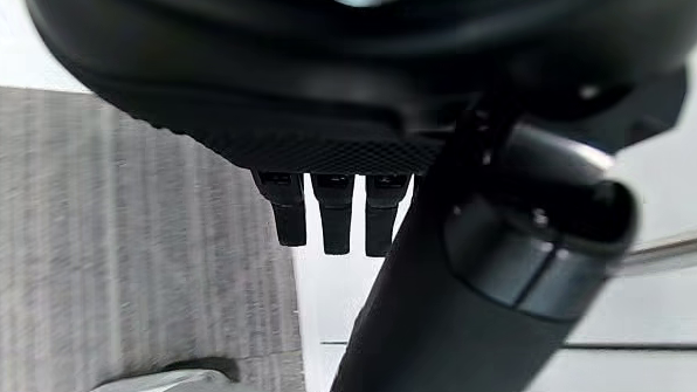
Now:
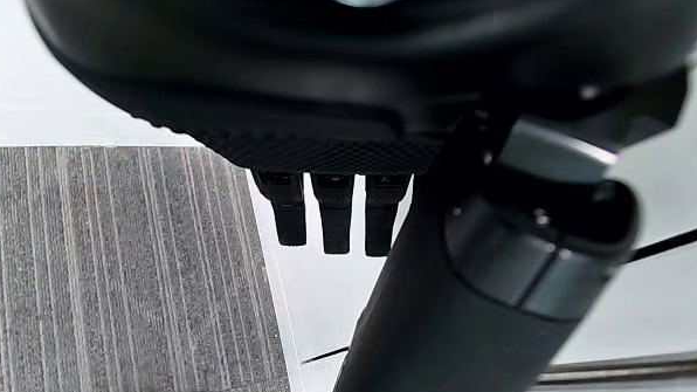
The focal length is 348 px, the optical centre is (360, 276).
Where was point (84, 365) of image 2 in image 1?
[115, 319]
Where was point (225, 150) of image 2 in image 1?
on the gripper
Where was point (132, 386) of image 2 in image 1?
[158, 345]
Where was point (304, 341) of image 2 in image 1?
[327, 325]
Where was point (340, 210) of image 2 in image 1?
on the gripper
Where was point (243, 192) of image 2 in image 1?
hidden
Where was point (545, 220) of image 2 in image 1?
on the gripper
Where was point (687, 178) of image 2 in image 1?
out of view
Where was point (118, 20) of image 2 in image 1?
on the gripper
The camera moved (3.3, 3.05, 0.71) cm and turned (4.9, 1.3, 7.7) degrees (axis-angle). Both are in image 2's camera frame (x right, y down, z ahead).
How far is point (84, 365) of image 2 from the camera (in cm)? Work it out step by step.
Same point in image 1: (115, 319)
Lens distortion: small
Corrected for the turn = (115, 319) rotated by (-4.9, -1.3, -7.7) degrees = (109, 385)
Parallax in x = 109 - 84 = 25 px
Pixels from centre = 109 - 360 = -251 px
Depth = (focal length * move right - pixels from centre * move ahead) / parallax = (348 * 3.3 - (-251) * 0.71) / 25 = (1148.4 - (-178.21)) / 25 = 1326.61 / 25 = 53.1 cm
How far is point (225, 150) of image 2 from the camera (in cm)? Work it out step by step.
Same point in image 1: it moves with the camera, so can't triangulate
Depth by eye ≈ 6.6 cm
